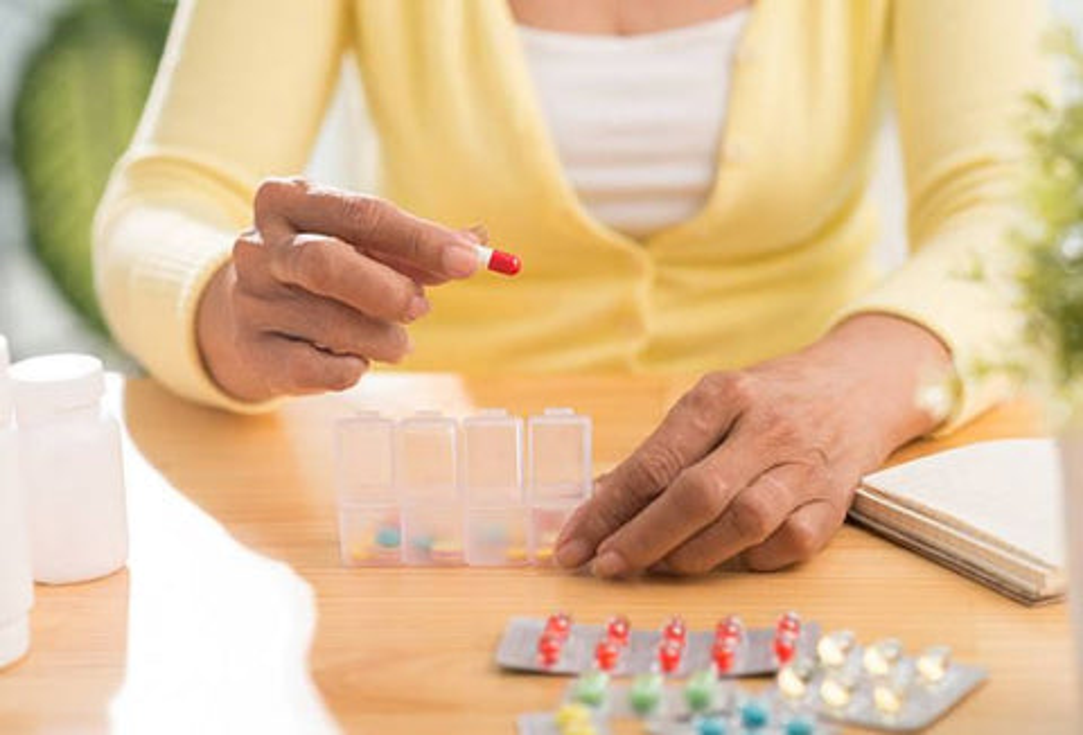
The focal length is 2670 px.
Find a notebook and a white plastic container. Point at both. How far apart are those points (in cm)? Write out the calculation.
Notebook: pixel (978, 515), depth ≈ 92.3 cm
White plastic container: pixel (71, 470), depth ≈ 90.8 cm
Gap in the image plane ≈ 31.1 cm
Depth gap = 92.3 − 90.8 = 1.5 cm
Total distance = √(gap in the image plane² + depth gap²) = √(31.1² + 1.5²) = 31.1 cm
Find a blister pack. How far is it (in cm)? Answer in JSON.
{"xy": [650, 645], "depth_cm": 85.8}
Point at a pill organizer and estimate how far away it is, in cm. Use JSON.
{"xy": [459, 485], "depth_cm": 93.3}
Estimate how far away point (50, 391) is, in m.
0.896
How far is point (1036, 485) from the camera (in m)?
0.945
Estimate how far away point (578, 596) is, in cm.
90.3
